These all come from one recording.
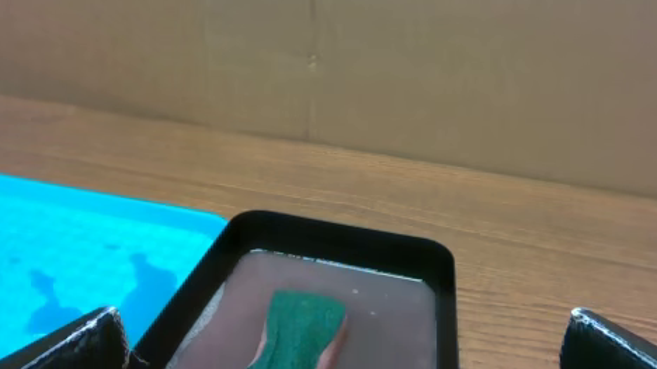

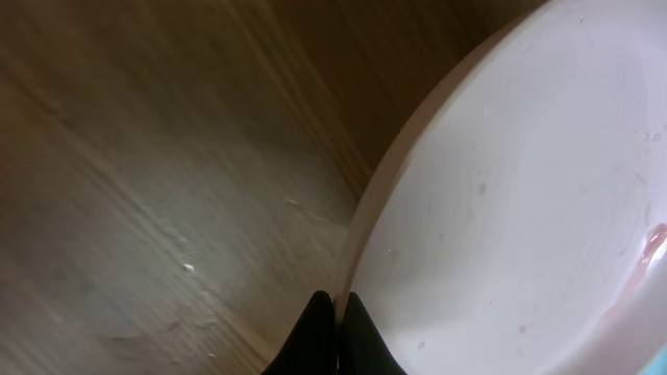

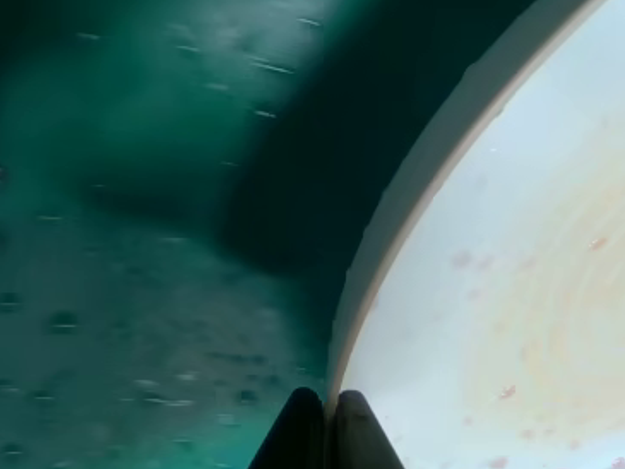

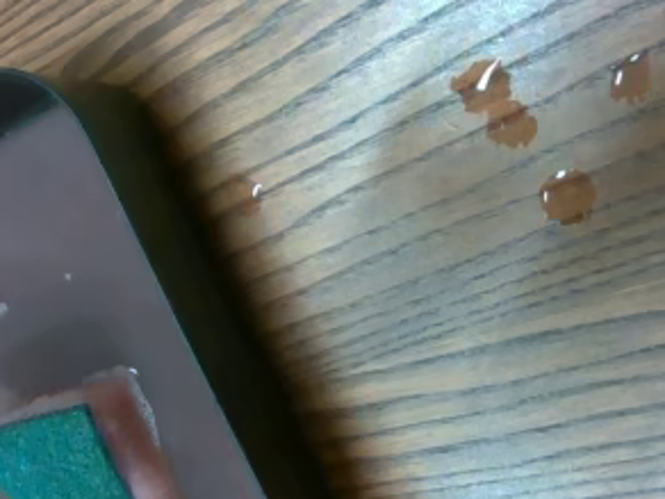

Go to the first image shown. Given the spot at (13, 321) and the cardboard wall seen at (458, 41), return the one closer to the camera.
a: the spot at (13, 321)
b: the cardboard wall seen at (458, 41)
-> a
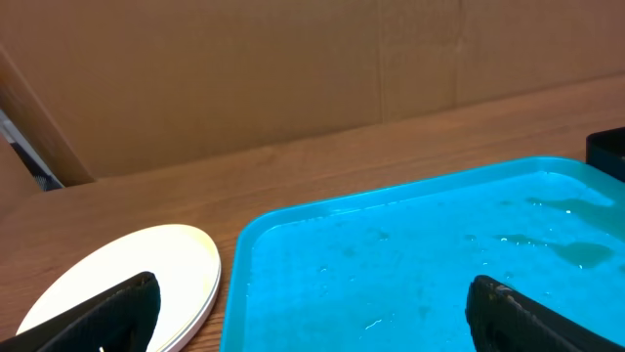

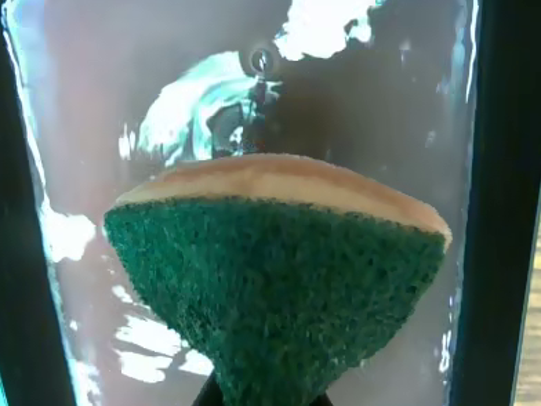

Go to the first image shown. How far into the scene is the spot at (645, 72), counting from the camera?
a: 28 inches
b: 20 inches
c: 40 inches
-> b
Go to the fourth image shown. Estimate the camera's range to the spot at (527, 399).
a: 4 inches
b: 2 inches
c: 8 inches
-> c
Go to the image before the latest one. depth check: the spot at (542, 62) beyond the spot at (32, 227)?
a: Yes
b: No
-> a
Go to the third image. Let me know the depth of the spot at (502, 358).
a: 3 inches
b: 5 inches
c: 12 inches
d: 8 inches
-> b
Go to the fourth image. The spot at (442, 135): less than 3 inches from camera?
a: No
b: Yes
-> a
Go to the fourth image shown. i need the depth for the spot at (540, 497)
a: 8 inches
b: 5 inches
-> a
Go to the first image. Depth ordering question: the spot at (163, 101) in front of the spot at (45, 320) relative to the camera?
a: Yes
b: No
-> b
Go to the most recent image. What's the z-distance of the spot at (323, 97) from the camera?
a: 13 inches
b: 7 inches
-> b
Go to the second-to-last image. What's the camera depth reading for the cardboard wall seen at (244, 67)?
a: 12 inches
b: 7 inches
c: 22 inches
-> c
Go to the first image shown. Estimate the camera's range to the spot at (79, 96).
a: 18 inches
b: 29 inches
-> b
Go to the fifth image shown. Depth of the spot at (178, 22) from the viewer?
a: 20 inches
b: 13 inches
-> a
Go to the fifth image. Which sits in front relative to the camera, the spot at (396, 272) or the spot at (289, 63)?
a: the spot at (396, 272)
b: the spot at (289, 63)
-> a
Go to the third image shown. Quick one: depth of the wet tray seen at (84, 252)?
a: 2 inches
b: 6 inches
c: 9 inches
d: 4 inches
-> d
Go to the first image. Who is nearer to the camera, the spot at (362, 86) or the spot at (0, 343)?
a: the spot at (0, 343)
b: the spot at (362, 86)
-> a
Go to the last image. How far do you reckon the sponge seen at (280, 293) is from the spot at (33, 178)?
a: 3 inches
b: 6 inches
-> b
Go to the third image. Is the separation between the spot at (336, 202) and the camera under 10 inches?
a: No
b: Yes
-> b
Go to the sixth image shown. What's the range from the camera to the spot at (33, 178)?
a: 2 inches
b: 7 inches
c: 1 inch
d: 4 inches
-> b
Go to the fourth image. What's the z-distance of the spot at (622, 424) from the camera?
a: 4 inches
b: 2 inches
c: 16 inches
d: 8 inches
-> d
